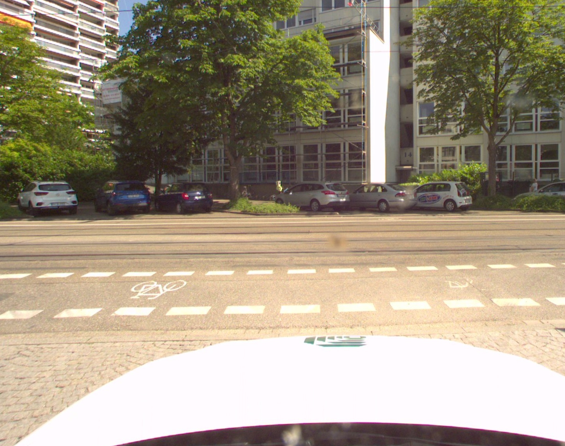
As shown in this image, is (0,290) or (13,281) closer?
(0,290)

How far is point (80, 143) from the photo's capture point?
47.5 metres

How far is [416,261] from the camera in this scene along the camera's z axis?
7.05m

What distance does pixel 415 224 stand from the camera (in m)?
12.4

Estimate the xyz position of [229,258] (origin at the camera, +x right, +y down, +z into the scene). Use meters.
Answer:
(-1.01, 0.69, 7.96)

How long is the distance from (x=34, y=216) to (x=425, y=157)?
93.6ft

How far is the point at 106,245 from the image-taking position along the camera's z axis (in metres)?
10.0

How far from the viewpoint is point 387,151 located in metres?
28.7

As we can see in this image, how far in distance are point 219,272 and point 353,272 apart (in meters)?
2.31

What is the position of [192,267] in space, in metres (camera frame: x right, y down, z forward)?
(-1.60, 0.79, 7.42)

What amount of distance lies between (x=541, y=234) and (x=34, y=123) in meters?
24.4

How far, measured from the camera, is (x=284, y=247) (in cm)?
886

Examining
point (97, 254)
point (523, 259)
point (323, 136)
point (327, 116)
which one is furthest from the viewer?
point (327, 116)

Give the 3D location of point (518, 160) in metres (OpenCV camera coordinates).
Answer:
(21.48, -5.50, 31.81)

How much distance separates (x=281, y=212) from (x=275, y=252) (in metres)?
8.81

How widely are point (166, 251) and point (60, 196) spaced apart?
12.8 m

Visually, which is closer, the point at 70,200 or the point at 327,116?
the point at 70,200

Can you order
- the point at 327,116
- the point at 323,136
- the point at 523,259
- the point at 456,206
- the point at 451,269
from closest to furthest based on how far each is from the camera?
1. the point at 451,269
2. the point at 523,259
3. the point at 456,206
4. the point at 323,136
5. the point at 327,116

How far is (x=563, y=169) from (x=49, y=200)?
32.7m

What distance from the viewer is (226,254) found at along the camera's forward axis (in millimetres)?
8298

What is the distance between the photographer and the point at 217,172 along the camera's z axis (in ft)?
108

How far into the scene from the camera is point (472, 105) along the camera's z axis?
18725mm

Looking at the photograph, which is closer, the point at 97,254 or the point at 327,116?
the point at 97,254
